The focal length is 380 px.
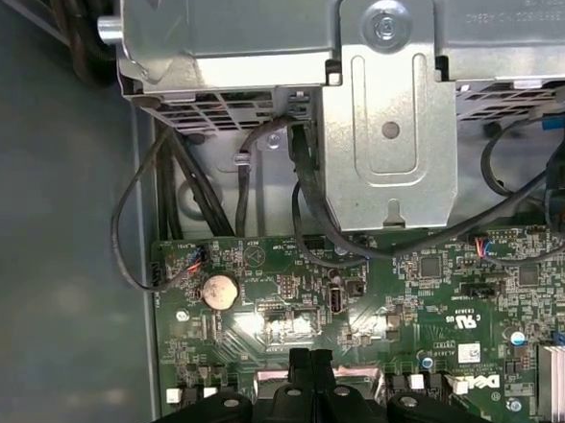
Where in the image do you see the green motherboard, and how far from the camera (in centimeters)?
(364, 299), 22.2 centimeters

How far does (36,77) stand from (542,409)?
0.302 meters

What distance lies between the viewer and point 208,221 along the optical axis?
0.231m

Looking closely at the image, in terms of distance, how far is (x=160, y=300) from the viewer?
0.223 m

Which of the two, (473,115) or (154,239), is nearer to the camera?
(473,115)

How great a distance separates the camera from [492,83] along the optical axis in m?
0.144

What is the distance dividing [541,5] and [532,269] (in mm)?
148

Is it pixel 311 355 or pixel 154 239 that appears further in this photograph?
pixel 154 239

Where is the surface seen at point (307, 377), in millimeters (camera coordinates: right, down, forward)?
(8, 54, 123)

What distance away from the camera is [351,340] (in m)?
0.223

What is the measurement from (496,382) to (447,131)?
0.563 feet

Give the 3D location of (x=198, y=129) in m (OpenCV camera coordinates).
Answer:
(-0.047, -0.046, 0.215)

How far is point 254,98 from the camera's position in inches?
6.10

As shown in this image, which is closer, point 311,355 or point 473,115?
point 311,355

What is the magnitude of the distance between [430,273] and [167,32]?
186mm

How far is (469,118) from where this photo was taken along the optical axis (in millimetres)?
213

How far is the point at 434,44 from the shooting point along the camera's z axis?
0.138m

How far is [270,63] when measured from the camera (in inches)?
5.45
